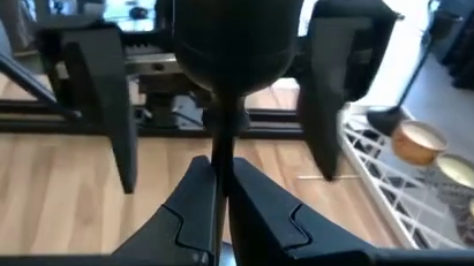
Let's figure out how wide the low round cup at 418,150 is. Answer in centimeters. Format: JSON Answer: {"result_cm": 6.1}
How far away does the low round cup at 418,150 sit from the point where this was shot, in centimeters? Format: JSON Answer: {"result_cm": 46.5}
